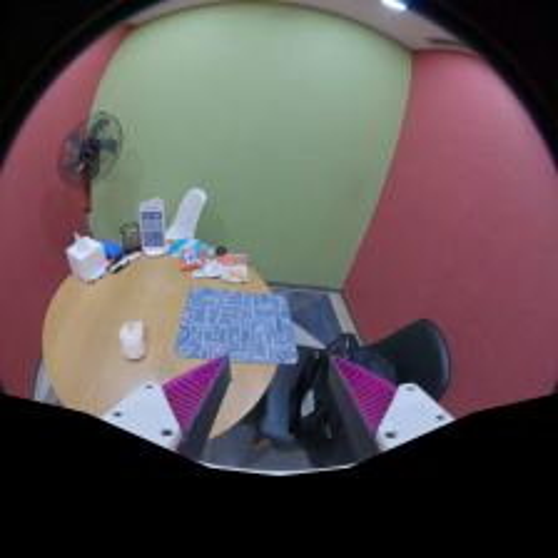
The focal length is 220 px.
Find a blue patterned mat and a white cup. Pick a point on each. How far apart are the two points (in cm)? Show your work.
Blue patterned mat: pixel (237, 320), depth ≈ 57.2 cm
White cup: pixel (133, 340), depth ≈ 39.3 cm
Offset in the image plane ≈ 21.8 cm
Depth offset = 57.2 - 39.3 = 17.9 cm
Distance = √(offset in the image plane² + depth offset²) = √(21.8² + 17.9²) = 28.2 cm
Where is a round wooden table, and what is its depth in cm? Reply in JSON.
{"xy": [113, 305], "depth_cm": 48.8}
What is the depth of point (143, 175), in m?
1.19
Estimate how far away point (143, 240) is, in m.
0.68
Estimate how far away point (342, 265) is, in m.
1.89
